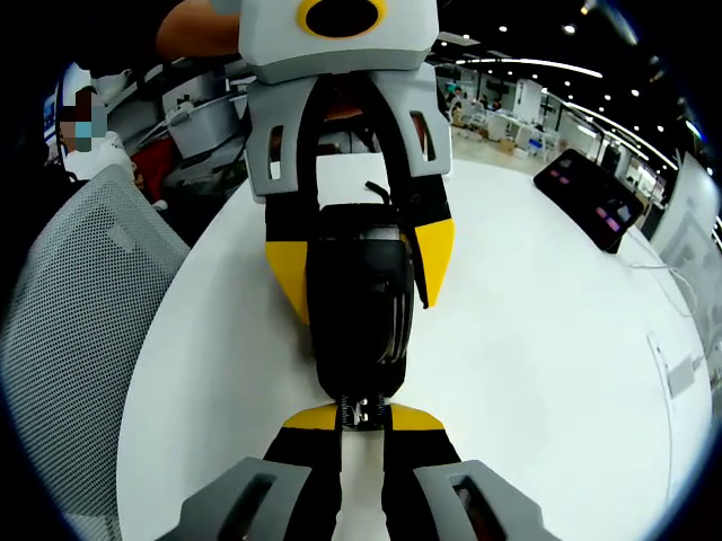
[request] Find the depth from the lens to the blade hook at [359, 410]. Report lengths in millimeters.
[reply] Looking through the camera, the blade hook at [359, 410] is about 113 mm away.
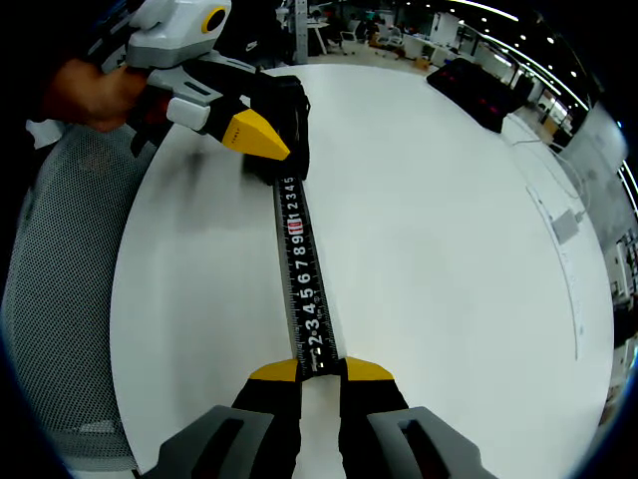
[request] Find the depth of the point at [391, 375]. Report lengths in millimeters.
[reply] Looking through the camera, the point at [391, 375] is about 81 mm away.
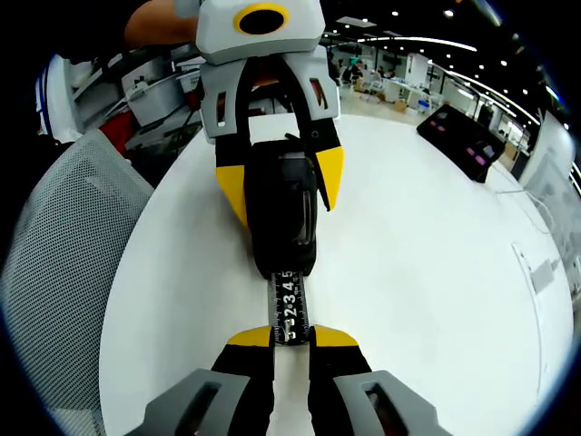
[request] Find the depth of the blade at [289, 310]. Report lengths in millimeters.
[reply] Looking through the camera, the blade at [289, 310] is about 124 mm away.
